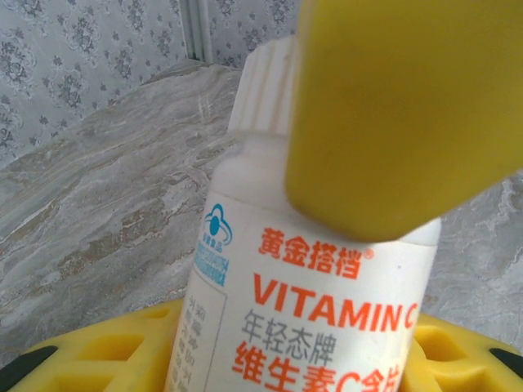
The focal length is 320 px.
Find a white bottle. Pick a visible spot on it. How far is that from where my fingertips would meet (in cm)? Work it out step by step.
Where the fingertips would meet: pixel (270, 317), depth ≈ 9.3 cm
White bottle: pixel (295, 306), depth ≈ 4.7 cm
Ahead = object depth - fingertip depth = 4.7 - 9.3 = -4.6 cm
Right of the fingertips ≈ 0.3 cm
Down from the fingertips ≈ -1.9 cm
Total distance = sqrt(ahead^2 + right^2 + down^2) = sqrt((-4.6)^2 + 0.3^2 + (-1.9)^2) = 5.0 cm
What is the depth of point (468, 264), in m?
0.310
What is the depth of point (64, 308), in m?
0.272
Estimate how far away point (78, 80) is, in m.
0.492
